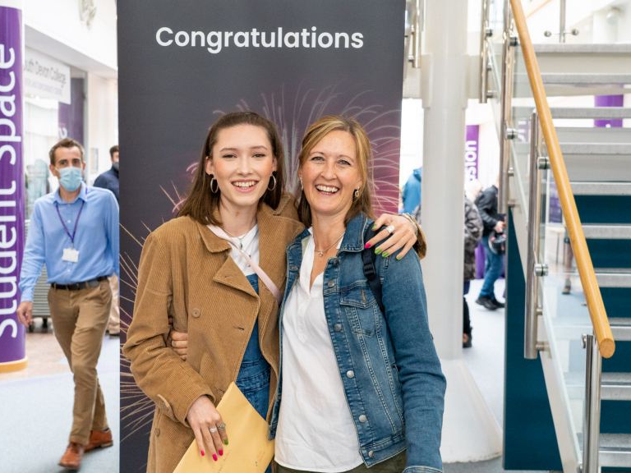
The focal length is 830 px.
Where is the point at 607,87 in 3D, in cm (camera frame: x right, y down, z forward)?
(177, -91, 506)

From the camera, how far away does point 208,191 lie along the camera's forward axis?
6.96 feet

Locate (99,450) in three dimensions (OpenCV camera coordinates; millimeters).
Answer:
(-1291, 1276, 4890)

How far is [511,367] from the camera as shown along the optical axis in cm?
458

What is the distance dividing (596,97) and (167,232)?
10.0 meters

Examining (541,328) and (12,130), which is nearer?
(541,328)

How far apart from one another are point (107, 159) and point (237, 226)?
12.0 meters

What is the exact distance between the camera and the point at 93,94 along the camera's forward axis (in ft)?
39.7

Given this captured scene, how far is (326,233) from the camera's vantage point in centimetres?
198

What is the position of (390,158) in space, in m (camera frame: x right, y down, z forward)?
(0.32, -0.33, 3.52)

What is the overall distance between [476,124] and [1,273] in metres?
9.85

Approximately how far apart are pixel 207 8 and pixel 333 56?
1.84 ft

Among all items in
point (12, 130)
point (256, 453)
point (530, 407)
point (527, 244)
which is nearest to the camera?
point (256, 453)

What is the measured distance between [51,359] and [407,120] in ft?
31.9

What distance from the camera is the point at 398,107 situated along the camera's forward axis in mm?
3506

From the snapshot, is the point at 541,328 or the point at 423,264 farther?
the point at 423,264

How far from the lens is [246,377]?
6.66 ft

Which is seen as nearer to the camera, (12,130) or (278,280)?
(278,280)

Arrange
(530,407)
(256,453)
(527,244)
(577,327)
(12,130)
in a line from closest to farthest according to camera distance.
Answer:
(256,453) → (577,327) → (527,244) → (530,407) → (12,130)

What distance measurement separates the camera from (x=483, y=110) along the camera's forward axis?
45.7 ft

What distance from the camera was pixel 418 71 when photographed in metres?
5.19

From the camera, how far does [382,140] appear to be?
3514 millimetres

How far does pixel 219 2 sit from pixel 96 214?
1756 millimetres
